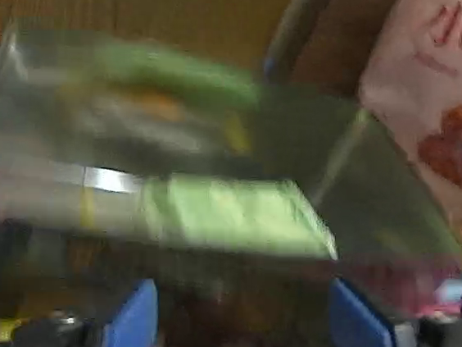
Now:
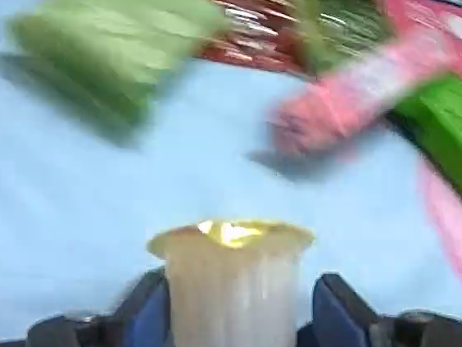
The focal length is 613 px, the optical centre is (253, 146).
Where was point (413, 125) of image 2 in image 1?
out of view
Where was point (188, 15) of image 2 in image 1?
out of view
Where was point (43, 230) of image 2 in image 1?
out of view
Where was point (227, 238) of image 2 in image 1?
out of view
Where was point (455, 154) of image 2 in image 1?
out of view
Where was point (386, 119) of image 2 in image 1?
out of view
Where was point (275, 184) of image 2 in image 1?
out of view
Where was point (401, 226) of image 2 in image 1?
out of view
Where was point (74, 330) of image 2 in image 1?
on the gripper
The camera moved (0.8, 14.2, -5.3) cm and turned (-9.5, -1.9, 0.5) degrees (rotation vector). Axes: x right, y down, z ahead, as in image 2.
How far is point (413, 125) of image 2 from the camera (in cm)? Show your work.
Match in image 1: out of view, so can't triangulate
Estimated depth ≈ 27.8 cm
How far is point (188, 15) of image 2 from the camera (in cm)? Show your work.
Match in image 1: out of view, so can't triangulate
Estimated depth ≈ 23.8 cm
